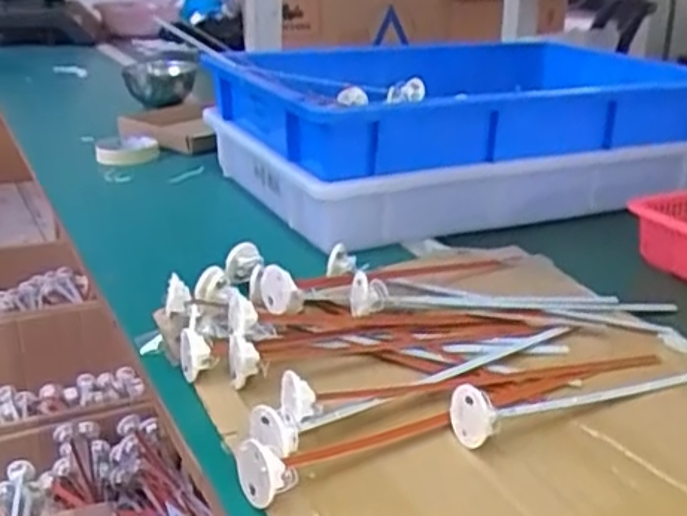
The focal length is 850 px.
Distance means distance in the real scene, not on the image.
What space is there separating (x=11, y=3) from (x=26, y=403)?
70.6 centimetres

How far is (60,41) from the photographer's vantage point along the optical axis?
1555mm

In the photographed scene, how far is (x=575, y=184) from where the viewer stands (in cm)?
92.1

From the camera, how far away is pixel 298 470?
0.499 metres

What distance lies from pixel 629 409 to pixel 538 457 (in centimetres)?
9.5

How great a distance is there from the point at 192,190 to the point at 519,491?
63.4 centimetres

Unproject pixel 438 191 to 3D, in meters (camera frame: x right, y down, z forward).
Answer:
(0.095, -0.066, 0.842)

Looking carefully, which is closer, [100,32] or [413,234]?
[413,234]

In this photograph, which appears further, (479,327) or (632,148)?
(632,148)

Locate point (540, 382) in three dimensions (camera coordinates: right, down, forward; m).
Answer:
(0.138, 0.088, 0.598)

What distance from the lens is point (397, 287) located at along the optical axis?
702mm

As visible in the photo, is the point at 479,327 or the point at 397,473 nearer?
the point at 397,473

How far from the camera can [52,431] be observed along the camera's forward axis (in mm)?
1207

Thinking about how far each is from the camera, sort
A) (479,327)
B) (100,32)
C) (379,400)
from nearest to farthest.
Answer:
(379,400)
(479,327)
(100,32)

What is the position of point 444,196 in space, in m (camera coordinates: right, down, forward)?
(0.102, -0.062, 0.852)

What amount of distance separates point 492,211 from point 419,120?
5.41 inches

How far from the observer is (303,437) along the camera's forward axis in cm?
52.8

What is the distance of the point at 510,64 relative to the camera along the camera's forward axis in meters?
1.201

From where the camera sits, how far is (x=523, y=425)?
0.547 m

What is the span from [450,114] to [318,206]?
0.157 m

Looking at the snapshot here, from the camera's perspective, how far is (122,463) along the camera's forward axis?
125.5 centimetres

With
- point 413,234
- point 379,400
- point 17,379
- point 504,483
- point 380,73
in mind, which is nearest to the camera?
point 504,483

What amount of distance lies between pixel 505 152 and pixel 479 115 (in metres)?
0.059
